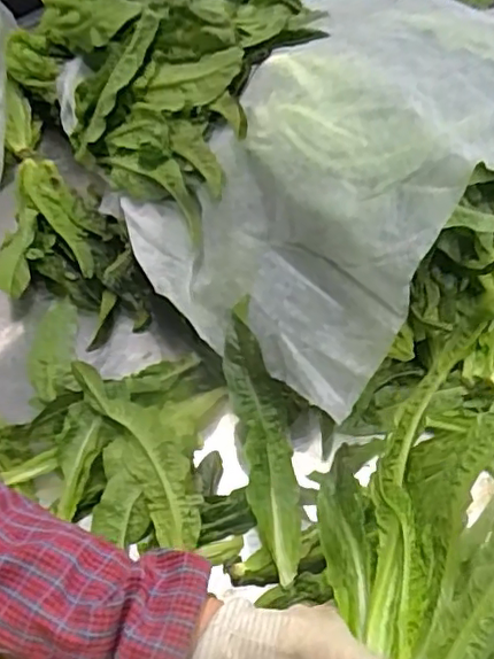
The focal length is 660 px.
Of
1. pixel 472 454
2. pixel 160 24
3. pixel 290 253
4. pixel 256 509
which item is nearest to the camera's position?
pixel 472 454

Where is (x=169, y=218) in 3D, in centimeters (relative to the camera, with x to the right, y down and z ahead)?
(-6.8, -9.2, 62.9)

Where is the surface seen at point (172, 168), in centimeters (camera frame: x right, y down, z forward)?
(-6.1, -12.9, 60.3)

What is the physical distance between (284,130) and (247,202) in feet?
0.22

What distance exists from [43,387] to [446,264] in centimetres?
39.9

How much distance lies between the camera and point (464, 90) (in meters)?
0.57

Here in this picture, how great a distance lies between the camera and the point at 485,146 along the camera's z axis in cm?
52.9

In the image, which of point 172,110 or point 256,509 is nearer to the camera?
point 256,509

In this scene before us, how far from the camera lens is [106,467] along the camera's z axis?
0.58 metres

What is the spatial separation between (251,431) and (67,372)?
20.8cm

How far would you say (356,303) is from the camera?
547 mm

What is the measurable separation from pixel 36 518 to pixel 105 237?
1.423 ft

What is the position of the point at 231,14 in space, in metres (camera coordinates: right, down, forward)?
(-0.012, -0.282, 0.686)

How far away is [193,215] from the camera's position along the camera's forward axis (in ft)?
1.98

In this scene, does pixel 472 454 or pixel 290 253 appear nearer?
pixel 472 454

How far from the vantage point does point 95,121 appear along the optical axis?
68.6 centimetres

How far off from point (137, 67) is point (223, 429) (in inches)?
14.00

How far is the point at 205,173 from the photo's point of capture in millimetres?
584

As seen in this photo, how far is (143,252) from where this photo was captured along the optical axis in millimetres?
626

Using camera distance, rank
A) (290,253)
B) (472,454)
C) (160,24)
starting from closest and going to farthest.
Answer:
(472,454)
(290,253)
(160,24)

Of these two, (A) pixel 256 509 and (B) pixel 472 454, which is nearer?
(B) pixel 472 454

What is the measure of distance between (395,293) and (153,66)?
0.32 m

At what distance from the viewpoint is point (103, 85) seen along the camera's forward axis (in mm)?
690
